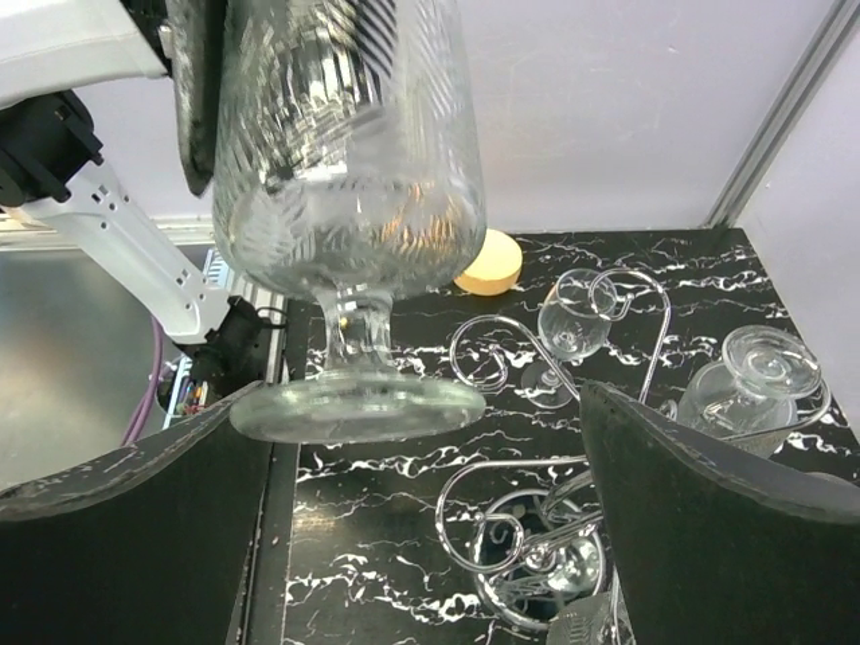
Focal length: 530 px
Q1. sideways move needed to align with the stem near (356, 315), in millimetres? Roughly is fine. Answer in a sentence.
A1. Centering the tool tip on the stem near (356, 315) calls for a sideways translation of 16 millimeters left.

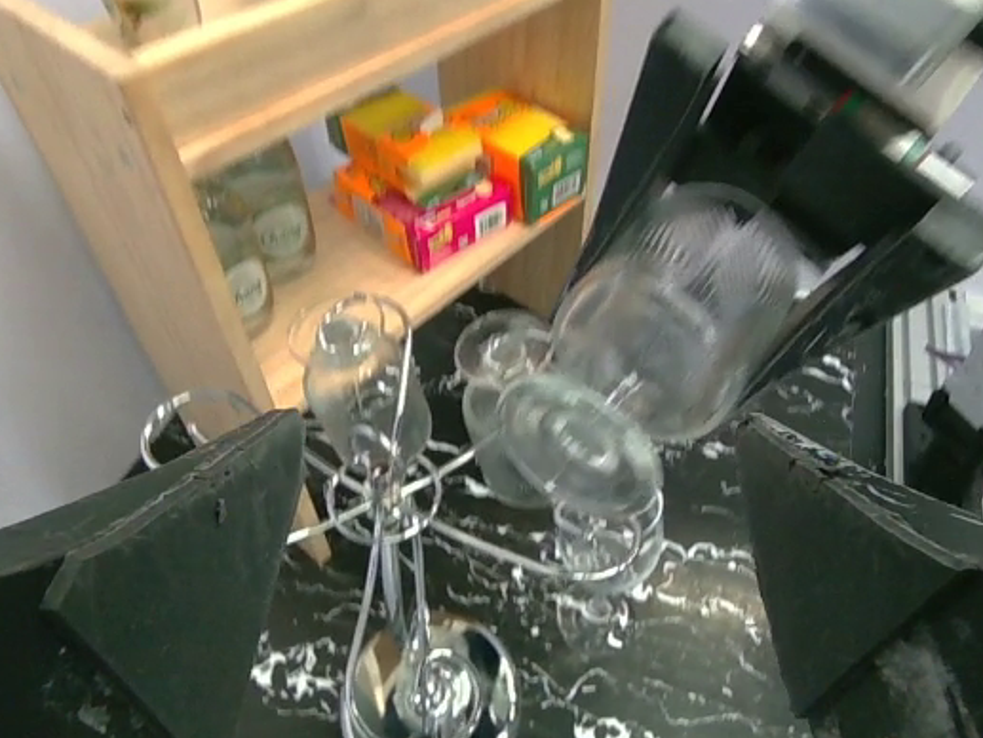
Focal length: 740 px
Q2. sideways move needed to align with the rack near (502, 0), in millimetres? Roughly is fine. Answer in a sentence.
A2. Centering the tool tip on the rack near (502, 0) calls for a sideways translation of 16 millimeters left.

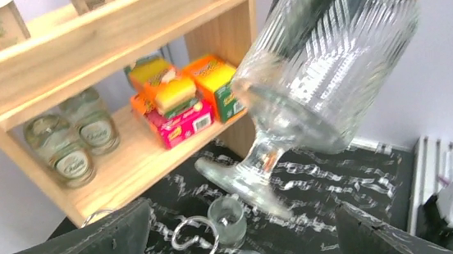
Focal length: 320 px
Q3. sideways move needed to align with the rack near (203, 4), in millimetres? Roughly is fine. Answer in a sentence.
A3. Centering the tool tip on the rack calls for a sideways translation of 55 millimeters left.

